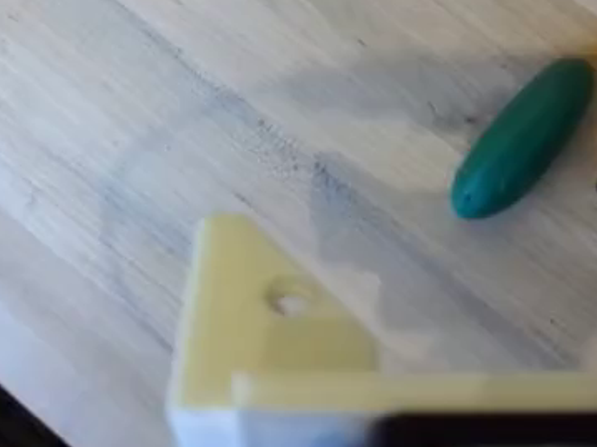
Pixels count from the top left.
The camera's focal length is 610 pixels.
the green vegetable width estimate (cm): 3
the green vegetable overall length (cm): 11
